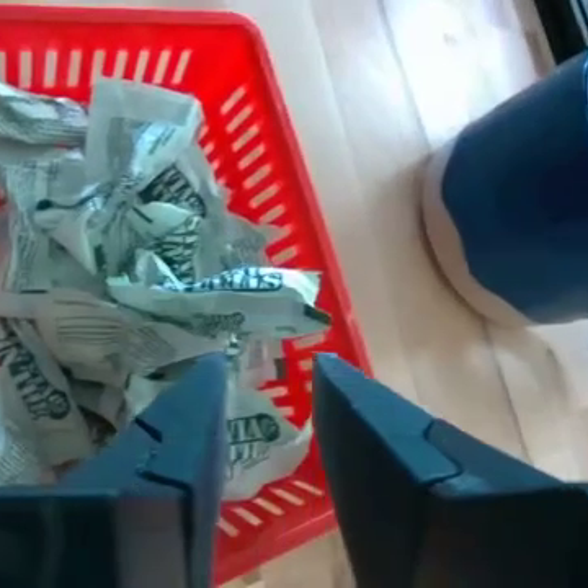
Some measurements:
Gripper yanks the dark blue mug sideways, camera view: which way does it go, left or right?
left
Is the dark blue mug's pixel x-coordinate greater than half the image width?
yes
